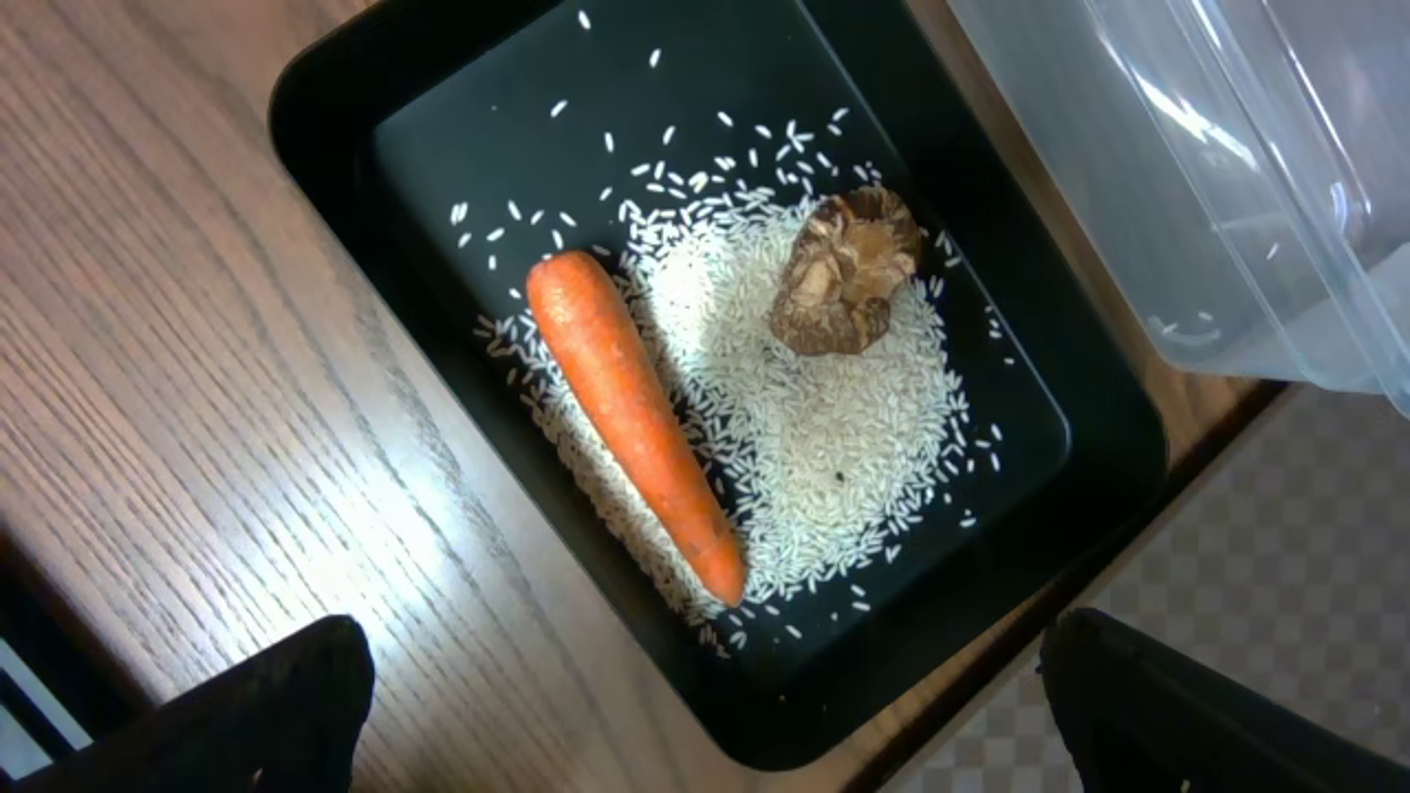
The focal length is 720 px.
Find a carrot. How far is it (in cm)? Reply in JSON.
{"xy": [576, 300], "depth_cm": 22.6}
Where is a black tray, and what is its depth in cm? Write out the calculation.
Position in the image: (413, 128)
Endpoints: (497, 452), (964, 105)
Size in pixels = √((964 - 497)² + (452 - 105)²) = 582 px
Real size ≈ 19.5 cm
Distance = focal length · real size / size in pixels = 720 · 19.5 / 582 = 24.1 cm
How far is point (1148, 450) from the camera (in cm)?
25.0
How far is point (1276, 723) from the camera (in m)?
0.063
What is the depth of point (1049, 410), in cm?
28.1
